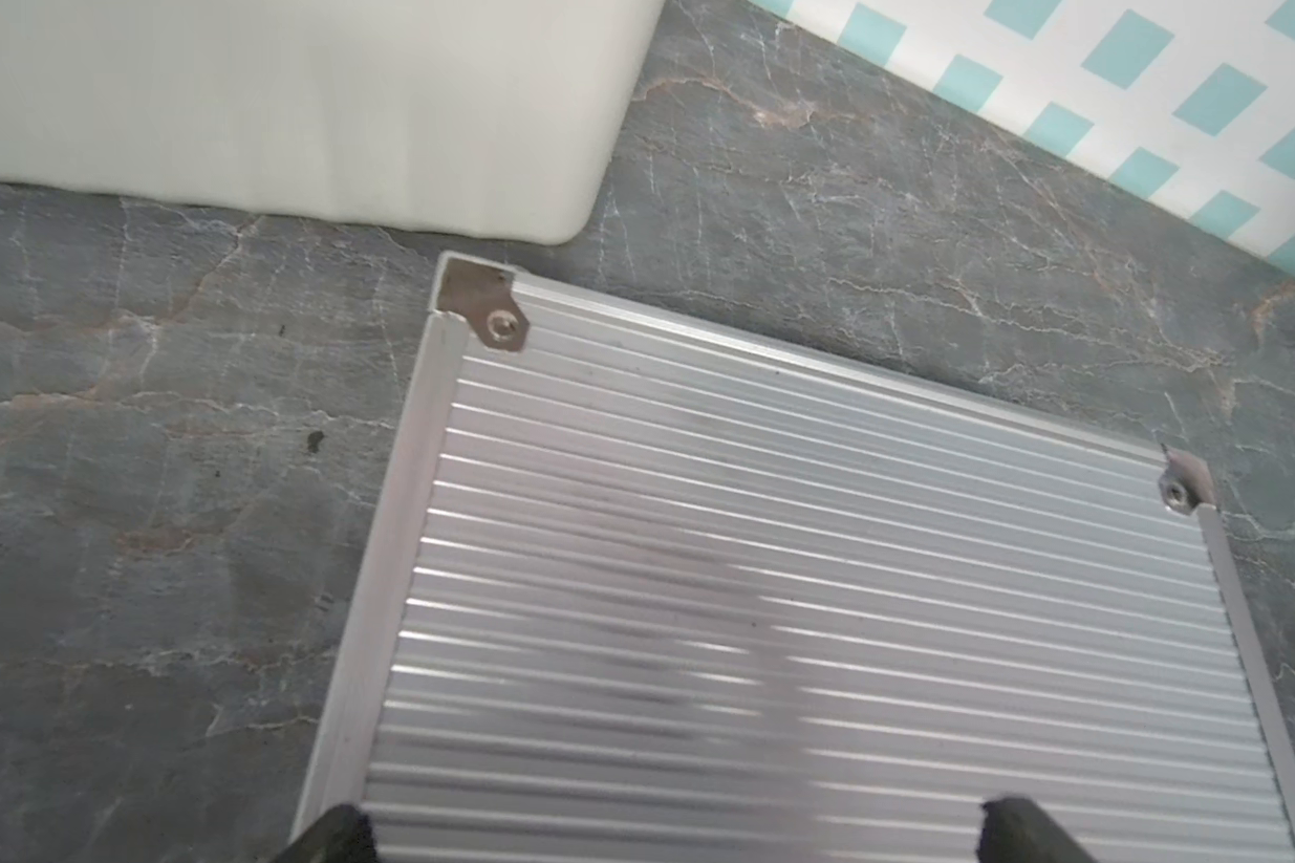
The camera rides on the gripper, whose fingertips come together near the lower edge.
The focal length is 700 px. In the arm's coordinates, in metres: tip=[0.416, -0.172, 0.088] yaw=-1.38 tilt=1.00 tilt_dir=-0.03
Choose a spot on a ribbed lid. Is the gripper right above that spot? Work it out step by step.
Ribbed lid: pixel (802, 602)
Spot straight below the gripper: (560, 850)
Error right in the image ≈ 0.038 m
Error up in the image ≈ 0.044 m
Image right, in the arm's axes = (cos(yaw), sin(yaw)) = (cos(-1.38), sin(-1.38)) = (0.190, -0.982)
Image up, in the arm's axes = (-sin(yaw), cos(yaw)) = (0.982, 0.190)
Move = error right × image right + error up × image up = 0.038 × (0.190, -0.982) + 0.044 × (0.982, 0.190) = (0.050, -0.029) m
Target = tip + move = (0.416, -0.172) + (0.050, -0.029) = (0.466, -0.201) m
Distance to move = √(0.050² + (-0.029)²) = 0.058 m
Lined up (within 0.02 m)? 0.058 ≥ 0.02, so no
